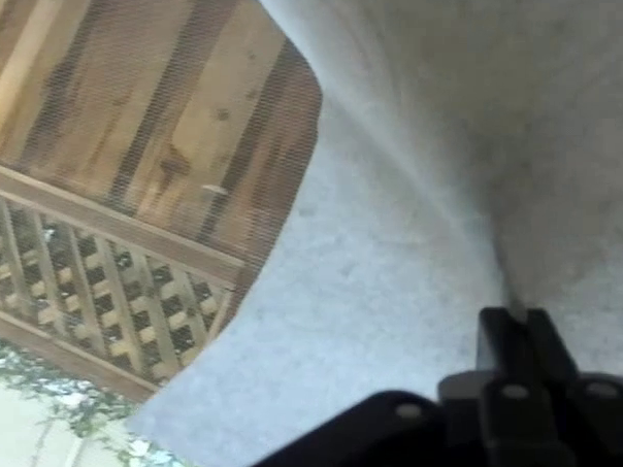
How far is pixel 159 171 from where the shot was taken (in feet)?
6.505

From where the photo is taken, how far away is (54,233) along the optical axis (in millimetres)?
2062

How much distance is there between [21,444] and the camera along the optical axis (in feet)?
6.665

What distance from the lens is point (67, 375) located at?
200.0cm

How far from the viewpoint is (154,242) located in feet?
6.358

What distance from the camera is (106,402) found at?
6.397 ft

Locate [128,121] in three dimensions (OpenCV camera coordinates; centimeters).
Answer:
(-47.6, -29.3, 205.6)

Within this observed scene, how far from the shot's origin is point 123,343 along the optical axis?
1.901m

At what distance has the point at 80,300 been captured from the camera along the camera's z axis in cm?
197.7

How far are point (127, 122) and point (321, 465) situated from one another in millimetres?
2039

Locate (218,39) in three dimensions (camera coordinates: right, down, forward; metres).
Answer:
(-0.235, -0.496, 2.004)

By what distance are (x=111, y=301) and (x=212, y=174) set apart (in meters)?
0.409

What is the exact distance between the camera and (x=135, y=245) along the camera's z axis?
1.956 m

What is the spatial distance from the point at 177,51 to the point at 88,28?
1.011ft

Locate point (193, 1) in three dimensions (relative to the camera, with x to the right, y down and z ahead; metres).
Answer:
(-0.305, -0.608, 2.062)

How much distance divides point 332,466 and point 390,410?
0.017 m
